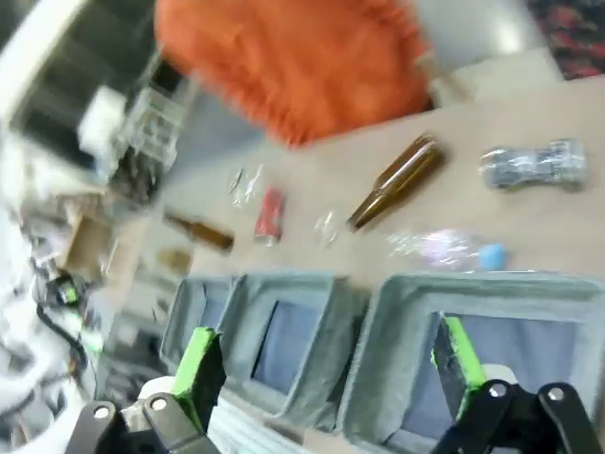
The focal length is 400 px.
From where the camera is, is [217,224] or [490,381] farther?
[217,224]

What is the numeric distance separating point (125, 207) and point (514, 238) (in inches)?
186.21

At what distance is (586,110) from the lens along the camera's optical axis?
429mm

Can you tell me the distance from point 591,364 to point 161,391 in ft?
1.32

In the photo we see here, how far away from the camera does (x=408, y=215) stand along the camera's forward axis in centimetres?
61.3

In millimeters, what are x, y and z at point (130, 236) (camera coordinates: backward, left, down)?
(-2216, 1015, 55)

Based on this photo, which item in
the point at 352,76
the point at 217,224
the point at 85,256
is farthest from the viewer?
the point at 85,256

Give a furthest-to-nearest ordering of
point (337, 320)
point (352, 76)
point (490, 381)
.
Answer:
1. point (352, 76)
2. point (337, 320)
3. point (490, 381)

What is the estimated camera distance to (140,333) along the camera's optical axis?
104.69 inches

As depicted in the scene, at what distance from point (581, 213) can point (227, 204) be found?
91.3 centimetres

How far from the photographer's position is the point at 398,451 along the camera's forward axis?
439 mm

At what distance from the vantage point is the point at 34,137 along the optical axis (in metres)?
4.68

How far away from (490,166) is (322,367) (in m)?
0.34

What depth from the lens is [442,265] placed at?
0.53 meters

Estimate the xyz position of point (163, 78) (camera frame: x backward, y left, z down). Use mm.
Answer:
(-5370, 2053, -2169)

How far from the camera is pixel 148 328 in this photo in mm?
2752

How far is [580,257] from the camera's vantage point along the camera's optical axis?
382 millimetres

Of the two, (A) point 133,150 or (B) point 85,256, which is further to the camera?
(A) point 133,150

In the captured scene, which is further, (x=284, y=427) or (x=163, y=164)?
(x=163, y=164)

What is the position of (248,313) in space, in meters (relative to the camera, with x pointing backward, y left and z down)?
(-0.765, 0.106, 0.169)

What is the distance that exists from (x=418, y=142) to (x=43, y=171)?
479.9 cm

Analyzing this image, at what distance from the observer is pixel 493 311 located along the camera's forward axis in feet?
1.41

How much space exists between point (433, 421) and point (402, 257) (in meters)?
0.25
